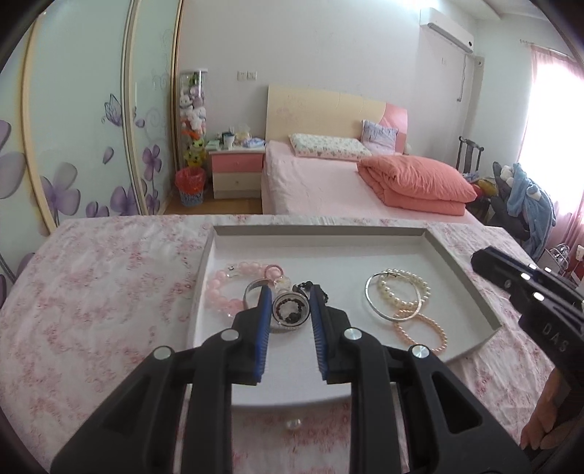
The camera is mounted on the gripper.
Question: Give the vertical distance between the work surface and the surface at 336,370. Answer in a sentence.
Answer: The surface at 336,370 is 0.12 metres above the work surface.

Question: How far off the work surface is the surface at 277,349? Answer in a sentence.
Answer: Measured up from the work surface, the surface at 277,349 is at 0.00 metres.

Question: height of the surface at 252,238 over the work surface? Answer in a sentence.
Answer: Relative to the work surface, the height of the surface at 252,238 is 0.02 metres.

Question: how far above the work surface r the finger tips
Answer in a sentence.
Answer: The tool tip's height over the work surface is 0.08 metres.

